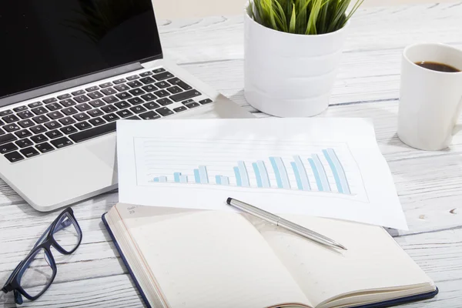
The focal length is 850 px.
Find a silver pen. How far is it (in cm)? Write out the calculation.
Location: (283, 222)
Edge pixels: (228, 199), (345, 249)
Size in pixels = √((345 - 228)² + (249 - 199)²) = 127 px
Real size ≈ 12.8 cm
Distance = focal length · real size / size in pixels = 850 · 12.8 / 127 = 85.7 cm
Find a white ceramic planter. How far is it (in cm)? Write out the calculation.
Location: (289, 69)
Edge pixels: (244, 66), (336, 73)
Size in pixels = √((336 - 244)² + (73 - 66)²) = 92 px
Real size ≈ 11.2 cm
Distance = focal length · real size / size in pixels = 850 · 11.2 / 92 = 103.5 cm
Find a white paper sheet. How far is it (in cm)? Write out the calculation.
Location: (260, 166)
Edge pixels: (119, 155), (392, 180)
Size in pixels = √((392 - 119)² + (180 - 155)²) = 274 px
Real size ≈ 30.0 cm
Distance = focal length · real size / size in pixels = 850 · 30.0 / 274 = 93.1 cm
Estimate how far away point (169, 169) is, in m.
0.92
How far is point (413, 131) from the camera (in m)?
1.00
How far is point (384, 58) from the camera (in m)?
1.23
